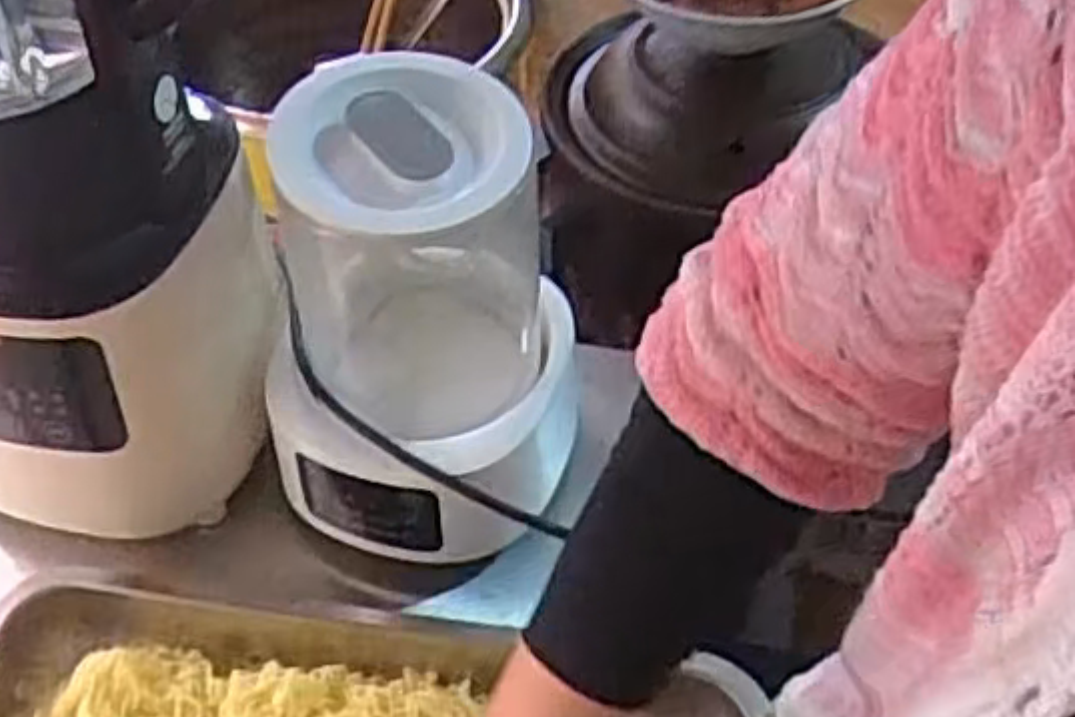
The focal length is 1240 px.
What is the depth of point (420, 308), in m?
0.571
